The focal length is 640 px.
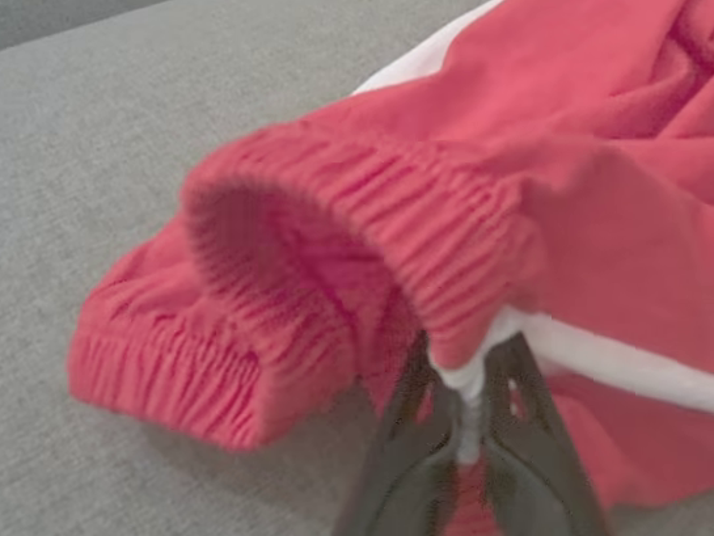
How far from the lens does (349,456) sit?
0.145 m

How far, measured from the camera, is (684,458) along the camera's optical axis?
0.122 m

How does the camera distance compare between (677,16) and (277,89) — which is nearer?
(677,16)

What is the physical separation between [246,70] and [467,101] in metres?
0.106

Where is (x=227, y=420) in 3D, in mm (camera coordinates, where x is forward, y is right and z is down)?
(126, -24, 29)

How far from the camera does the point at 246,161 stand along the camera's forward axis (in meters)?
0.091

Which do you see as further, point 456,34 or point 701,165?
point 456,34

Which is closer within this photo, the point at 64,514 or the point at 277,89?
the point at 64,514

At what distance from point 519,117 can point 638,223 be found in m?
0.067

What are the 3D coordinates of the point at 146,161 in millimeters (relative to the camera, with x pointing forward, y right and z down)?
(218, -66, -34)

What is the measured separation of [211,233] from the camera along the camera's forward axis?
0.334 ft

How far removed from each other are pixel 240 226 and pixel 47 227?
4.79 inches

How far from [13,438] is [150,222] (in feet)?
0.225

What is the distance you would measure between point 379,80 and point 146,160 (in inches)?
3.11

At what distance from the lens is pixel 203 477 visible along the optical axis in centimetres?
14.6

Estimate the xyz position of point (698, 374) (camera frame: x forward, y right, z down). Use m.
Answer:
(0.115, 0.066, 0.021)

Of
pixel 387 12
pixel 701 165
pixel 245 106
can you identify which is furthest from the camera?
pixel 387 12

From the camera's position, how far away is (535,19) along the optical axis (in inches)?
7.09

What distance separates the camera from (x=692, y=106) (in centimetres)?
14.9

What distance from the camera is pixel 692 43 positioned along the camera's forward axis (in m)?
0.156

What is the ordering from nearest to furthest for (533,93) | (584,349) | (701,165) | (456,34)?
(584,349) < (701,165) < (533,93) < (456,34)

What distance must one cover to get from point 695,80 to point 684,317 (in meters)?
0.078

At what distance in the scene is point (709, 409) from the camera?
115mm
